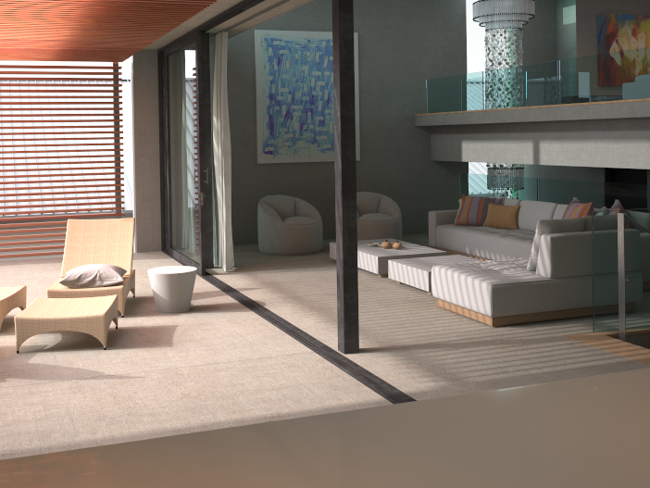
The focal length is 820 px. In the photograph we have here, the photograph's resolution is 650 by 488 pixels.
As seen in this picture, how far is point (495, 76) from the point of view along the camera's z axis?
1155cm

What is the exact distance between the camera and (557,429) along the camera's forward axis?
6.86ft

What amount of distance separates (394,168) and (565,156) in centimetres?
349

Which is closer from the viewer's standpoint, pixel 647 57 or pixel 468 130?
pixel 647 57

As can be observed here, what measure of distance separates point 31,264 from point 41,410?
20.7ft

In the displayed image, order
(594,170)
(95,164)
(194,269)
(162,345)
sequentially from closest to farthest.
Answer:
(162,345) < (194,269) < (594,170) < (95,164)

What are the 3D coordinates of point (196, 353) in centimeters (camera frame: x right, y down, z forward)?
(-99, 83, 639)

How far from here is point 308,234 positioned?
1135 centimetres

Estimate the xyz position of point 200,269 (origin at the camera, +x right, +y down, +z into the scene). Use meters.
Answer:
(-1.49, 0.29, 9.82)

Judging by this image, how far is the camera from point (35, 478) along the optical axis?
1810 mm

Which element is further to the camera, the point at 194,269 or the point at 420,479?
the point at 194,269

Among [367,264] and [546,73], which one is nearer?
[367,264]

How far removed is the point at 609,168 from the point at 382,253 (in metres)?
4.49

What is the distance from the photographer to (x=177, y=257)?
36.3 feet

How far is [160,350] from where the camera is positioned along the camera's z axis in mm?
6483

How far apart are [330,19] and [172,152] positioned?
3505mm

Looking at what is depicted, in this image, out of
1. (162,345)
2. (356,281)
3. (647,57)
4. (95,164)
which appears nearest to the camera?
(356,281)

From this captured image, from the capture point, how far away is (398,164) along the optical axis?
13.4 meters

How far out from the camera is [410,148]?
13.4 metres

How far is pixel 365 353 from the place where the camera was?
6.28m

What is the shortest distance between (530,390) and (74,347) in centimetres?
494

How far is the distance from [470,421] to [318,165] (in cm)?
1086

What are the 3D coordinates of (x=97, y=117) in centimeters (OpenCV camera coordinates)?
(-505, -280, 1781)
